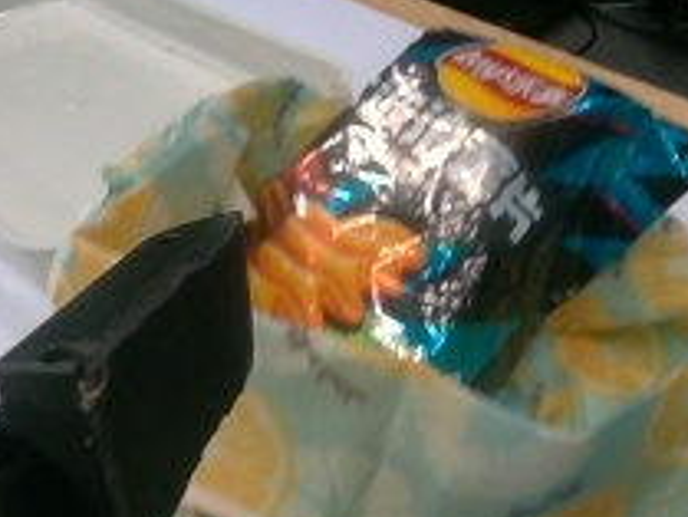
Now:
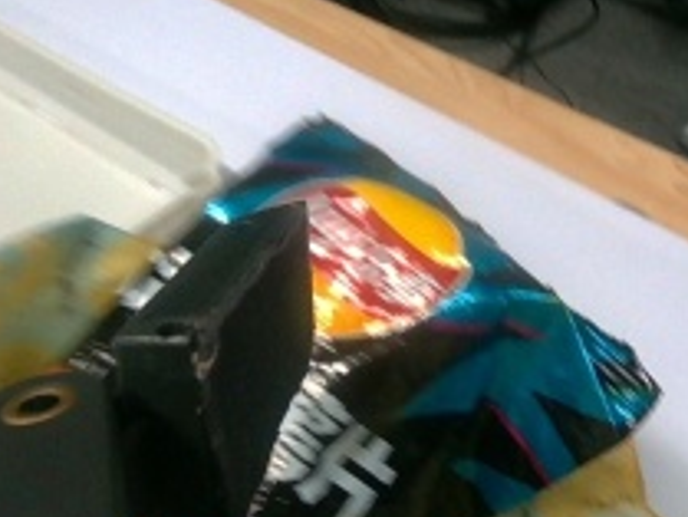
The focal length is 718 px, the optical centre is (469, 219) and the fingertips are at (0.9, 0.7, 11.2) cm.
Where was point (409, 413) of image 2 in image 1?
[551, 175]
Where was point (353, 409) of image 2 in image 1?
[520, 161]
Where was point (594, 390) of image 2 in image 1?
[671, 160]
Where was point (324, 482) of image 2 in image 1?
[500, 208]
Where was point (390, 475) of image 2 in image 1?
[538, 213]
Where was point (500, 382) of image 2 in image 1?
[604, 171]
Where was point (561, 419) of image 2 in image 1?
[648, 186]
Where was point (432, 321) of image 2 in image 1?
[567, 111]
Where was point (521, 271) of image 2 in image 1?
[619, 91]
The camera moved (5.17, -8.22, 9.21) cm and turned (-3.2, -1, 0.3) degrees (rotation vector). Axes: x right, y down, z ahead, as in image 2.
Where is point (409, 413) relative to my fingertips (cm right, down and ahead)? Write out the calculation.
In image 1: (551, 175)
Lens distortion: small
With the camera's turn undone = (551, 175) rotated by (3.2, 1, -0.3) degrees = (564, 134)
Parallax in y = 134 - 413 = -279 px
Pixels from centre = 134 - 219 = -85 px
Depth = (focal length * move down - pixels from centre * move ahead) / parallax = (718 * (-8.22) - (-85) * 9.21) / (-279) = (-5901.96 - (-782.85)) / (-279) = -5119.11 / (-279) = 18.3 cm
Right of the camera = (x - centre x) * depth / focal length = (409 - 469) * 18.3 / 718 = -1.5 cm
Down from the camera = (y - centre y) * depth / focal length = (413 - 219) * 18.3 / 718 = 4.9 cm
From the fingertips = (right, down, depth) - fingertips = (-1.5, 4.9, 18.3) - (0.9, 0.7, 11.2) = (-2.4, 4.2, 7.1) cm
Is that point where the fingertips would close? no
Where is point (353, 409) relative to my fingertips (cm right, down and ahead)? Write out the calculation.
In image 1: (520, 161)
Lens distortion: small
With the camera's turn undone = (520, 161) rotated by (3.2, 1, -0.3) degrees = (533, 120)
Parallax in y = 120 - 409 = -289 px
Pixels from centre = 120 - 219 = -99 px
Depth = (focal length * move down - pixels from centre * move ahead) / parallax = (718 * (-8.22) - (-99) * 9.21) / (-289) = (-5901.96 - (-911.79)) / (-289) = -4990.17 / (-289) = 17.3 cm
Right of the camera = (x - centre x) * depth / focal length = (353 - 469) * 17.3 / 718 = -2.8 cm
Down from the camera = (y - centre y) * depth / focal length = (409 - 219) * 17.3 / 718 = 4.6 cm
From the fingertips = (right, down, depth) - fingertips = (-2.8, 4.6, 17.3) - (0.9, 0.7, 11.2) = (-3.7, 3.9, 6.1) cm
Is that point where the fingertips would close? no
